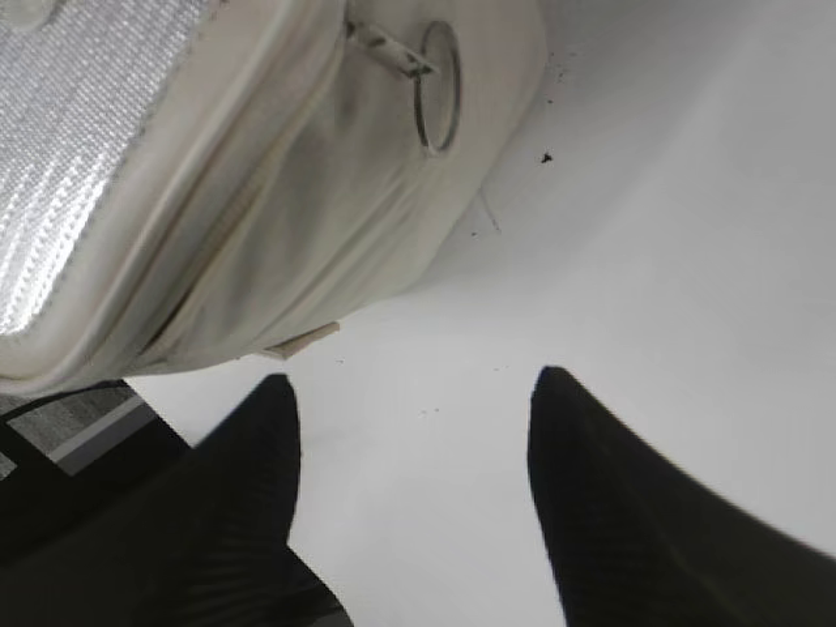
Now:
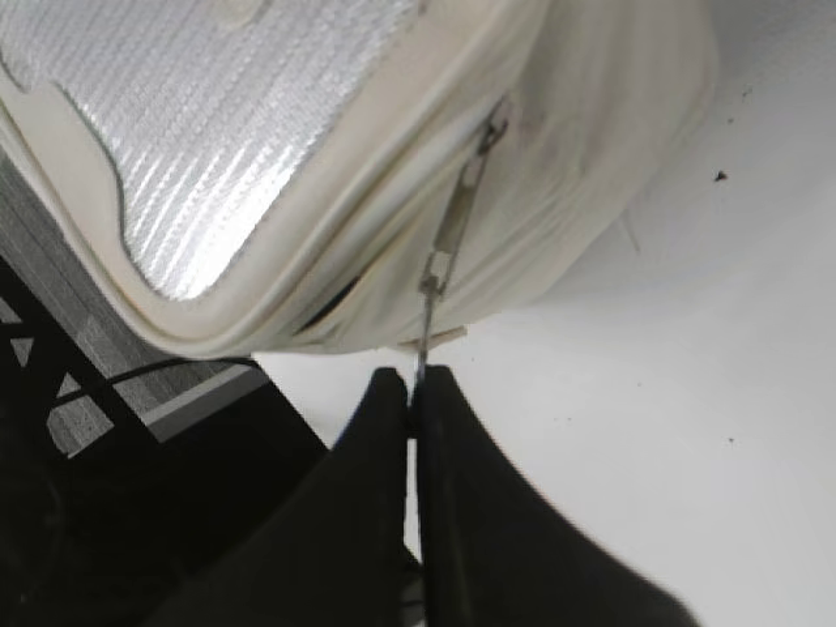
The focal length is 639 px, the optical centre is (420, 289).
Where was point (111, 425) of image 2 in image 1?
[14, 465]
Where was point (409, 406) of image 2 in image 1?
on the gripper
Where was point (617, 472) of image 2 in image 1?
[488, 451]
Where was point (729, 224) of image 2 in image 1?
[561, 202]
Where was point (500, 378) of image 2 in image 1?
[373, 374]
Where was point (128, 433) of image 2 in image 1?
[33, 471]
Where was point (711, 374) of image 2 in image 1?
[561, 347]
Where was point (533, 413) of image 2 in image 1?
[407, 404]
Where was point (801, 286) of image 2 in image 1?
[630, 255]
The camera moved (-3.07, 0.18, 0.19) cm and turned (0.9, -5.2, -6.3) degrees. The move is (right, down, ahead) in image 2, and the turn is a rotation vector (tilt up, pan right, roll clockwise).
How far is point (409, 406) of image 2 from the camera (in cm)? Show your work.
Same point in image 1: it moves with the camera, so can't triangulate
Depth ~ 10.6 cm
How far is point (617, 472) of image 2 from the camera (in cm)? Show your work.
Same point in image 1: (488, 451)
Lens distortion: small
Corrected for the turn = (488, 451) rotated by (-0.9, 5.2, 6.3) degrees = (528, 474)
Disparity in x = 528 - 617 = -89 px
Pixels from centre = 528 - 420 = 108 px
Depth = (focal length * move right - pixels from centre * move ahead) / disparity = (639 * (-3.07) - 108 * 0.19) / (-89) = (-1961.73 - 20.52) / (-89) = -1982.25 / (-89) = 22.3 cm
